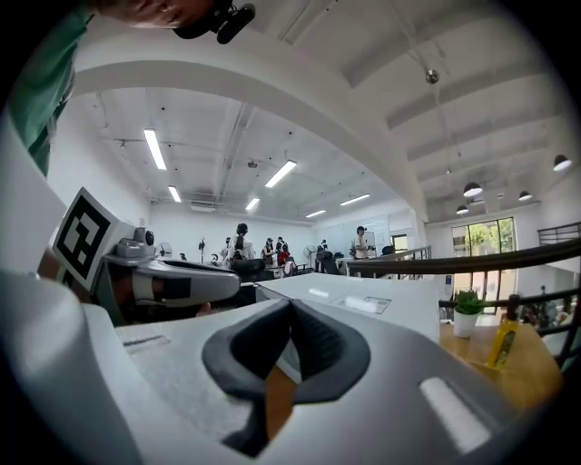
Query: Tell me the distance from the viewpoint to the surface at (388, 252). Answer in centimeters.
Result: 216.2
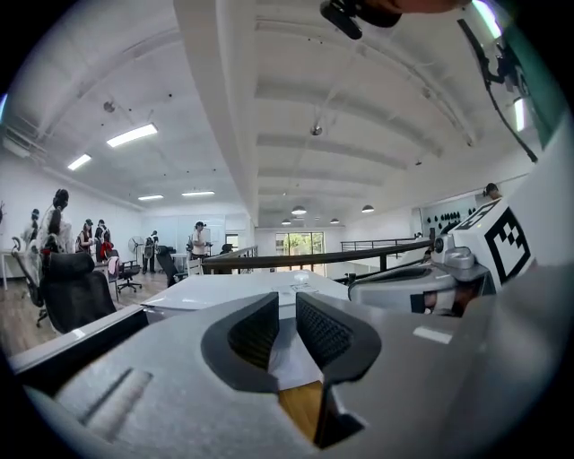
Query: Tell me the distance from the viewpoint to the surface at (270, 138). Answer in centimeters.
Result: 296.0
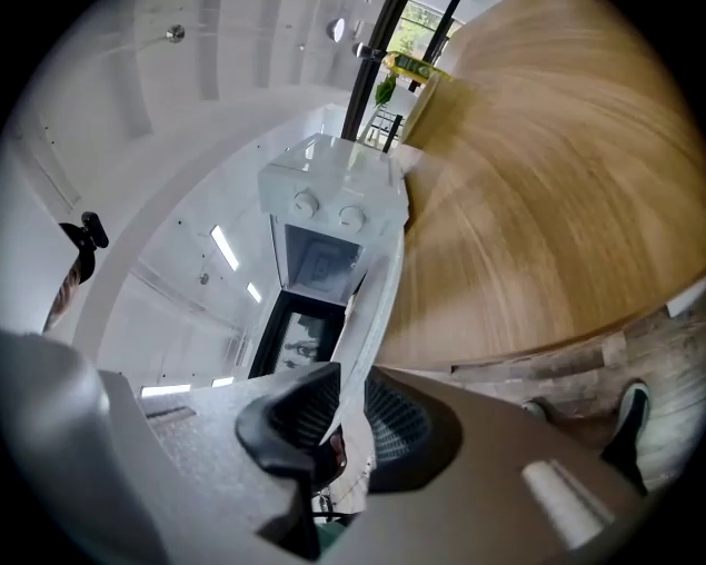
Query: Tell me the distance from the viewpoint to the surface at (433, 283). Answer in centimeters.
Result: 17.1
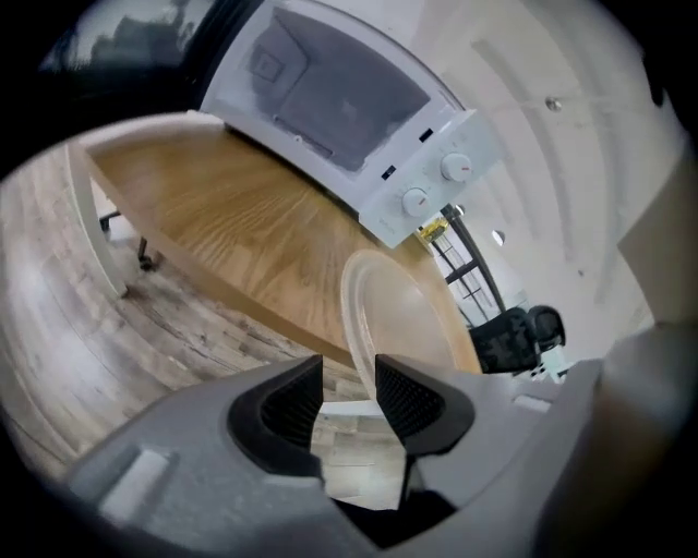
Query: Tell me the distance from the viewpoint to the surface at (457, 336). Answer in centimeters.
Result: 35.6
